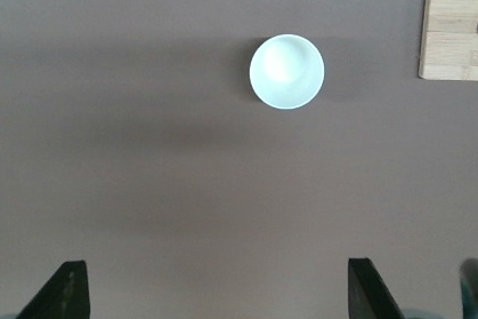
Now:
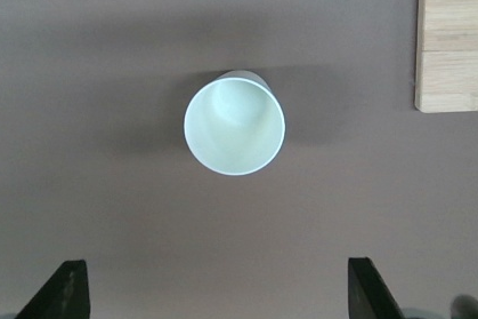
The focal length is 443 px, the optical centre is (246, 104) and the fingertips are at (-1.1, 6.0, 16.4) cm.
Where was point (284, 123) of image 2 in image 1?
[325, 70]
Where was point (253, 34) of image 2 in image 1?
[299, 10]
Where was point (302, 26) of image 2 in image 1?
[337, 7]
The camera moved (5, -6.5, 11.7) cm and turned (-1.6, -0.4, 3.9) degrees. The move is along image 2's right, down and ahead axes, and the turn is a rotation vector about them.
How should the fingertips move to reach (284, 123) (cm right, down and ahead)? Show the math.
In image 1: (325, 70)
Lens distortion: small
With the camera's turn undone = (325, 70) rotated by (1.6, 0.4, -3.9) degrees = (325, 52)
Parallax in y = 52 − 123 = -71 px
Pixels from centre = 52 − 104 = -52 px
Depth = (focal length × move down − pixels from centre × move ahead) / parallax = (443 × (-6.5) − (-52) × 11.7) / (-71) = (-2879.5 − (-608.4)) / (-71) = -2271.1 / (-71) = 32.0 cm
Right of the camera = (x − centre x) × depth / focal length = (284 − 246) × 32.0 / 443 = 2.7 cm
Down from the camera = (y − centre y) × depth / focal length = (123 − 104) × 32.0 / 443 = 1.4 cm
From the fingertips = (right, down, depth) − fingertips = (2.7, 1.4, 32.0) − (-1.1, 6.0, 16.4) = (3.8, -4.6, 15.6) cm
Between the fingers? no
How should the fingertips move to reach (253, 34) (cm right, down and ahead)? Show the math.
In image 1: (299, 10)
Lens distortion: small
With the camera's turn undone = (299, 10) rotated by (1.6, 0.4, -3.9) degrees = (296, -7)
Parallax in x = 296 − 253 = 43 px
Pixels from centre = 296 − 246 = 50 px
Depth = (focal length × move right − pixels from centre × move ahead) / parallax = (443 × 5 − 50 × 11.7) / 43 = (2215 − 585) / 43 = 1630 / 43 = 37.9 cm
Right of the camera = (x − centre x) × depth / focal length = (253 − 246) × 37.9 / 443 = 0.6 cm
Down from the camera = (y − centre y) × depth / focal length = (34 − 104) × 37.9 / 443 = -6.0 cm
From the fingertips = (right, down, depth) − fingertips = (0.6, -6.0, 37.9) − (-1.1, 6.0, 16.4) = (1.7, -12.0, 21.5) cm
Between the fingers? no
